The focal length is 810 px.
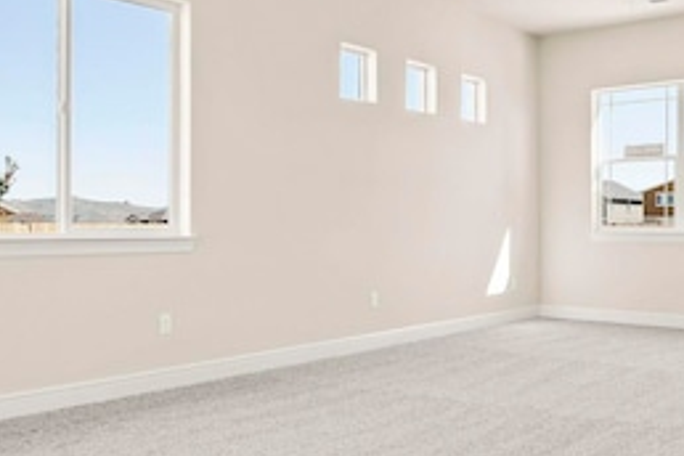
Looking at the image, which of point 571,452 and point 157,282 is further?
point 157,282

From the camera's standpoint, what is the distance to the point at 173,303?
5.05 m

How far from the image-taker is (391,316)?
6618 millimetres

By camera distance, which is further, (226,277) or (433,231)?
(433,231)

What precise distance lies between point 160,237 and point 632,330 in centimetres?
460

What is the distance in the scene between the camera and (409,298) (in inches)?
268

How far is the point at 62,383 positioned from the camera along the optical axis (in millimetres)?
4520

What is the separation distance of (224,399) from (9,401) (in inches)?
43.2

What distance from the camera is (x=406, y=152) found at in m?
6.82

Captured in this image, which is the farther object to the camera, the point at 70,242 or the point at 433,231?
the point at 433,231

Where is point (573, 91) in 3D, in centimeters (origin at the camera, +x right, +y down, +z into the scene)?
(246, -144, 832)

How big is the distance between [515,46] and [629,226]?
7.20ft

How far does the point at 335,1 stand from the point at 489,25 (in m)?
2.27

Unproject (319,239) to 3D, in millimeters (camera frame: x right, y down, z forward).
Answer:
(-150, 88, 5991)

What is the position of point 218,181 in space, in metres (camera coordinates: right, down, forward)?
(-0.78, -0.30, 5.31)

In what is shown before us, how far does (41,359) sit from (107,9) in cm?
205

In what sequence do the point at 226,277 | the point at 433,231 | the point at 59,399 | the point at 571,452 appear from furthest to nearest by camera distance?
the point at 433,231 → the point at 226,277 → the point at 59,399 → the point at 571,452

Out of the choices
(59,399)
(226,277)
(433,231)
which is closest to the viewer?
(59,399)

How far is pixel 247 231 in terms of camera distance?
5483 mm

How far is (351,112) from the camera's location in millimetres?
6284

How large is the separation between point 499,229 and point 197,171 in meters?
3.73

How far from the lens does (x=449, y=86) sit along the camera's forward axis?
24.0 feet

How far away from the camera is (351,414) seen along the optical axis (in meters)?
4.20
